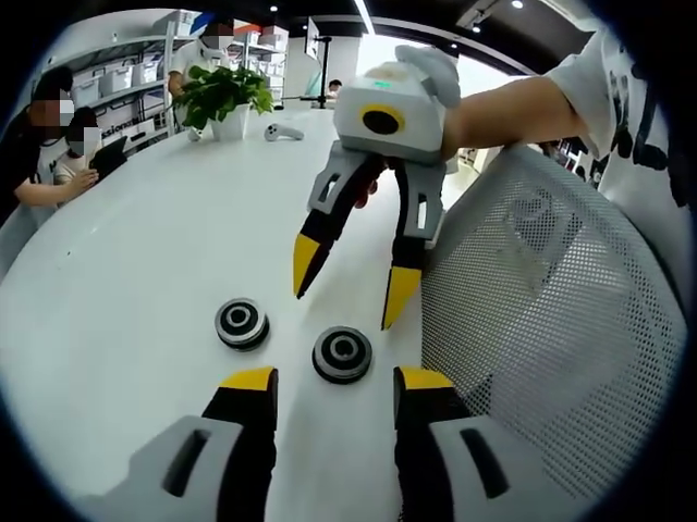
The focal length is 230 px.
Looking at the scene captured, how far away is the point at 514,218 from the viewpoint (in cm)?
18.7

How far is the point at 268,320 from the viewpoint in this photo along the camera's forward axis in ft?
0.587

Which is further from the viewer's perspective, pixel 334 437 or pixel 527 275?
pixel 527 275

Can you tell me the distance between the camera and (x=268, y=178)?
39.2 centimetres

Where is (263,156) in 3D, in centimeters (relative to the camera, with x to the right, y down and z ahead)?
(-20.2, -26.5, 49.4)

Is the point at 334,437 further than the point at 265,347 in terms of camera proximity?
No

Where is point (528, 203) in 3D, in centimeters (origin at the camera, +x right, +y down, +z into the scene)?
(18.4, -6.1, 17.2)

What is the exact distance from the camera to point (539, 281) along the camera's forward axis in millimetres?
144

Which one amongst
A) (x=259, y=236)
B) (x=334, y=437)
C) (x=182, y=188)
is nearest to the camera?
(x=334, y=437)

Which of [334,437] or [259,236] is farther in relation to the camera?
[259,236]

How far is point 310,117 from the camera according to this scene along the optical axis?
1.049m

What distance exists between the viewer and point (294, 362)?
0.525 ft

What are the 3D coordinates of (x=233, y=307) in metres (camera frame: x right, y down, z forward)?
(-0.089, 0.034, 0.166)

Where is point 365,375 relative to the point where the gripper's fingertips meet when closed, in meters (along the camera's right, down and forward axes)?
(0.011, 0.026, 0.044)

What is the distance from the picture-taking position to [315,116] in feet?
3.559

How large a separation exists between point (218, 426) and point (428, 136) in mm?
178

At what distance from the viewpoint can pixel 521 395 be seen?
11.7 centimetres

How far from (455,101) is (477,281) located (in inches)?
6.60

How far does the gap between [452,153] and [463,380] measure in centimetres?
20.6

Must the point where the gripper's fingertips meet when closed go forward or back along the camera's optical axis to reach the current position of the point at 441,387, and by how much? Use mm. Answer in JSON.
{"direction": "back", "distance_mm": 33}

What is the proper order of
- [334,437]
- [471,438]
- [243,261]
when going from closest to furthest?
[471,438] → [334,437] → [243,261]

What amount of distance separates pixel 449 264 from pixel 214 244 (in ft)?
0.925

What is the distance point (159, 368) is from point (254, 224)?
0.685 ft

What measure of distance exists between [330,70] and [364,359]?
549.0 centimetres

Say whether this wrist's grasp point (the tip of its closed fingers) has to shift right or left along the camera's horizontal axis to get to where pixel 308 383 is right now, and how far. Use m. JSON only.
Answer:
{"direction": "left", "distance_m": 0.030}

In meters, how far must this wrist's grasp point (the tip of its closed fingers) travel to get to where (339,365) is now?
0.035

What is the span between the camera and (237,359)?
0.154m
